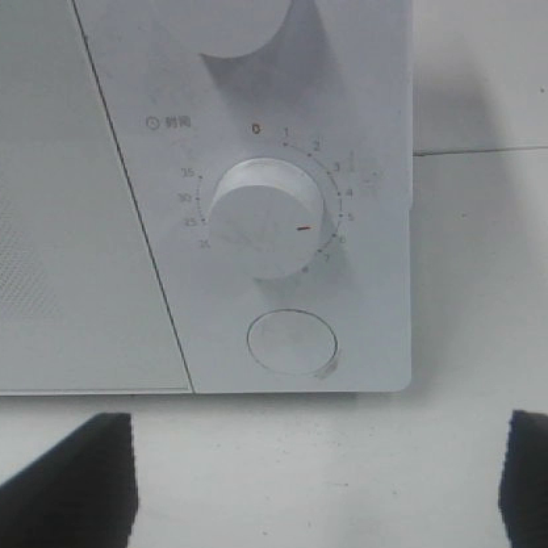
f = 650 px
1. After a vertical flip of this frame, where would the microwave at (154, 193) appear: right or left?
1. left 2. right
1
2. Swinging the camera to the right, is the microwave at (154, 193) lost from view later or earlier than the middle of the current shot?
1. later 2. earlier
2
